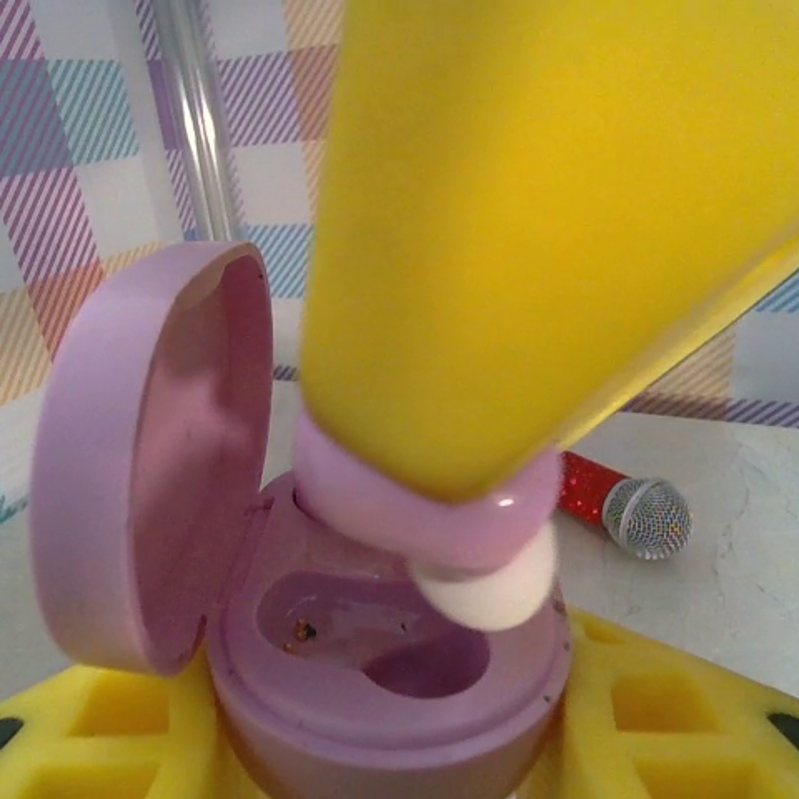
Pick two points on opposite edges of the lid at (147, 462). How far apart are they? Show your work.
Actual size ≈ 4.1 cm
Edge pixels: (122, 668), (175, 245)
Size in pixels = √((175 - 122)² + (668 - 245)²) = 426 px
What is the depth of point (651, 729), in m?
0.067
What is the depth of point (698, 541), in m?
0.426
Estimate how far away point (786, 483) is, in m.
0.476
